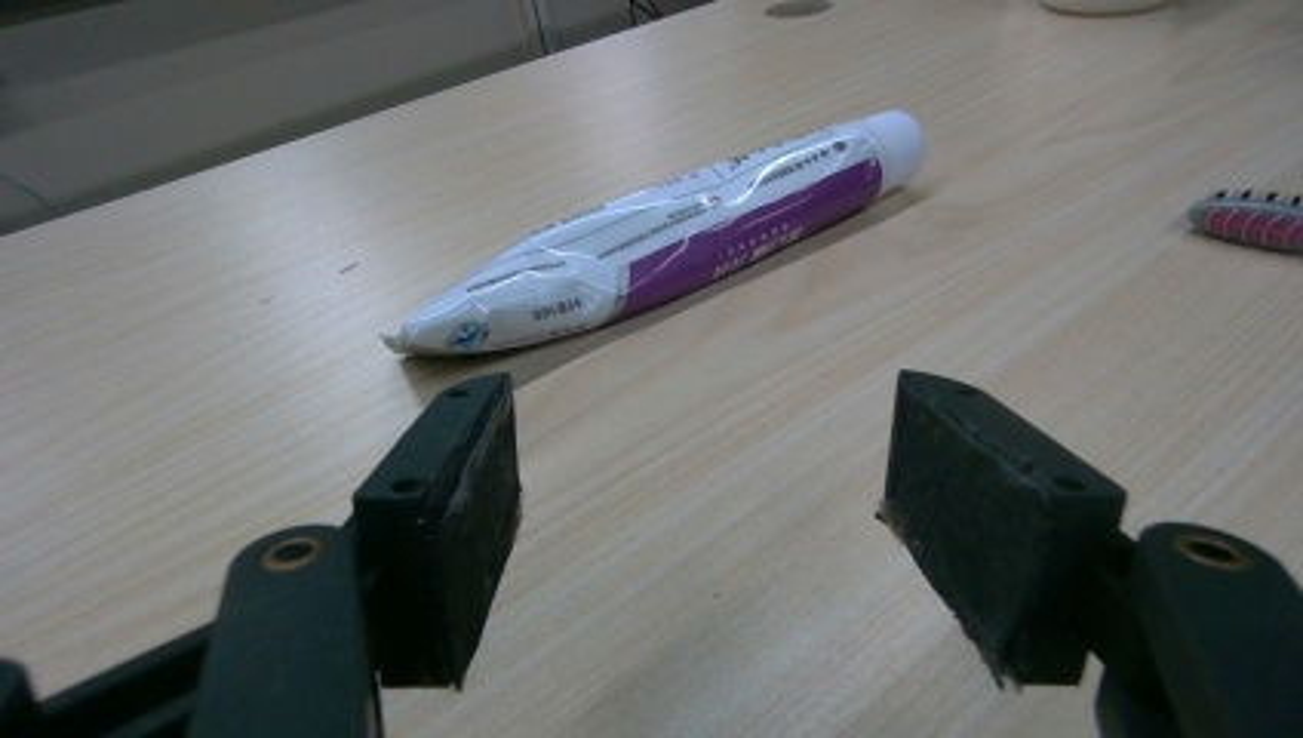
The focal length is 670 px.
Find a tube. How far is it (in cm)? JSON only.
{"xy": [677, 232], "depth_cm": 20.9}
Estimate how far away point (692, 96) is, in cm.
36.6
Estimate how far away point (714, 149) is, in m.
0.309
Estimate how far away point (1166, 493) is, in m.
0.140
